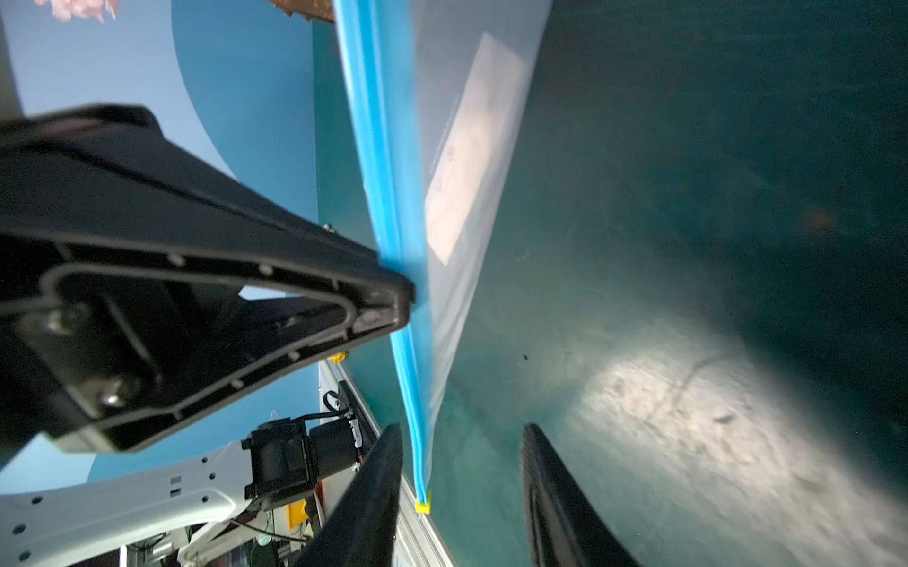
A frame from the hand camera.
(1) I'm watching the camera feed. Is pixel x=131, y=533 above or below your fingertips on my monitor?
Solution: below
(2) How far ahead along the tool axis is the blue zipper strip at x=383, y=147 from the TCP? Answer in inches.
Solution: 0.3
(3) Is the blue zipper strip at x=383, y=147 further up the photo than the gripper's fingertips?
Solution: yes
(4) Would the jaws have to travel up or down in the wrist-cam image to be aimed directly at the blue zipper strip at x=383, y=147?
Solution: up
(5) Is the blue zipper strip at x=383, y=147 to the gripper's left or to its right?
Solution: left
